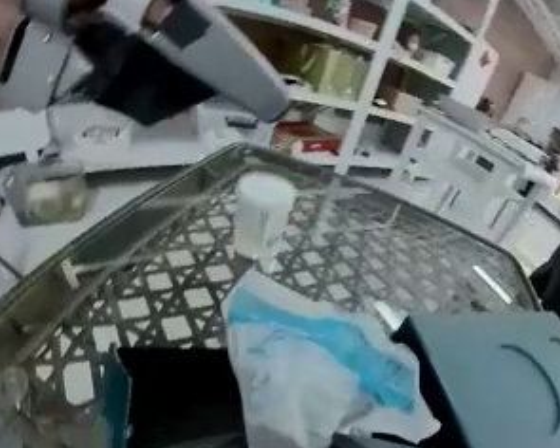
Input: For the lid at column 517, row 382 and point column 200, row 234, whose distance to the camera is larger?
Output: The farther one is point column 200, row 234.
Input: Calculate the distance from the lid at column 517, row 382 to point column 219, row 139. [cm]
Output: It's about 167.6 cm.
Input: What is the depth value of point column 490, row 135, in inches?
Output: Looks like 52.8 in.
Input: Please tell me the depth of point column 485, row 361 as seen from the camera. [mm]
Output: It's 168 mm away.
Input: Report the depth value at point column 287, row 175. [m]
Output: Estimated at 0.520 m.
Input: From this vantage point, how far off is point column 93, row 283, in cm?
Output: 24.9 cm from the camera.
